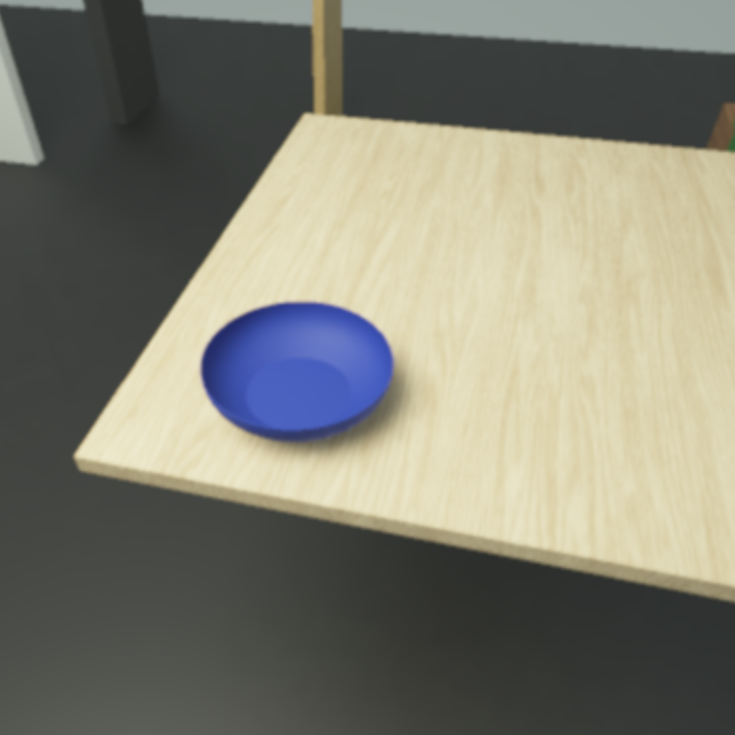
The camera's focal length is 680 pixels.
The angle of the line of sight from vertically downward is 48°.
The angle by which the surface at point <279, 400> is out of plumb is 90°.
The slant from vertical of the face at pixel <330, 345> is 59°.
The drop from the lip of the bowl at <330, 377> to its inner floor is 59 mm.
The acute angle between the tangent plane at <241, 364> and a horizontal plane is 30°.
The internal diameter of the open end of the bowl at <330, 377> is 242 mm.
